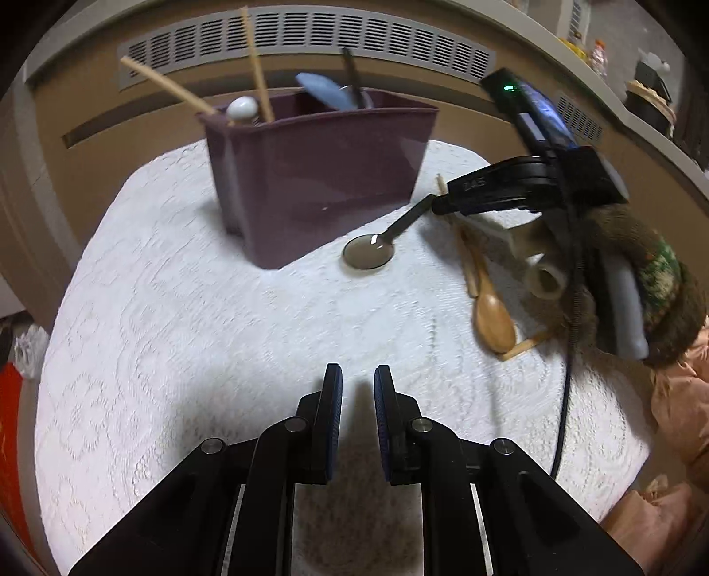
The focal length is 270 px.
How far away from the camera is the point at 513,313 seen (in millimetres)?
190

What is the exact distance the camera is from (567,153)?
0.104m

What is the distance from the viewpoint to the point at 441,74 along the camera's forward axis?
30.8cm

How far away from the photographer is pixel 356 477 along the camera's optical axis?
0.111m

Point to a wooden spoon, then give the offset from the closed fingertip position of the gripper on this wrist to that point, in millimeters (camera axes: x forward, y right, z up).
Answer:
(490, 314), offset (44, 94, 24)

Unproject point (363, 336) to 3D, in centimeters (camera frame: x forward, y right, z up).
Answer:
(16.2, 0.5, -2.2)

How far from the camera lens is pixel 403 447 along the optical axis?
71 millimetres

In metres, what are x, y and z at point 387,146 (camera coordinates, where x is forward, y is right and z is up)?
(0.180, 0.024, 0.114)

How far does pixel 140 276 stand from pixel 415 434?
0.218 metres

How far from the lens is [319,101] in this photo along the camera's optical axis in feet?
0.589

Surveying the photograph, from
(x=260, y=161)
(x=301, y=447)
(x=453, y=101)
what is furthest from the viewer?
(x=453, y=101)

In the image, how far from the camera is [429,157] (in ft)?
1.191

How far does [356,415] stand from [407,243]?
148 millimetres

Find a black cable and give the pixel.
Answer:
(565, 398)

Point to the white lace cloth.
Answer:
(199, 309)

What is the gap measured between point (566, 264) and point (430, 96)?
374mm

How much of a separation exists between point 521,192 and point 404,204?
5.71 inches

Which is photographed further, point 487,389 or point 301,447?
point 487,389

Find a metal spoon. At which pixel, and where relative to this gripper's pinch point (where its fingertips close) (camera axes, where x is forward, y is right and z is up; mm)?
[370, 251], offset (67, 11, 70)

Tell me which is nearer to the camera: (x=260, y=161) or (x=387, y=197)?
(x=260, y=161)

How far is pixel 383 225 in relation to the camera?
236 millimetres

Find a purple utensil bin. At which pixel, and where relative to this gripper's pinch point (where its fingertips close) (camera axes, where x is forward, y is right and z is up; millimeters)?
(318, 177), offset (25, -22, 110)
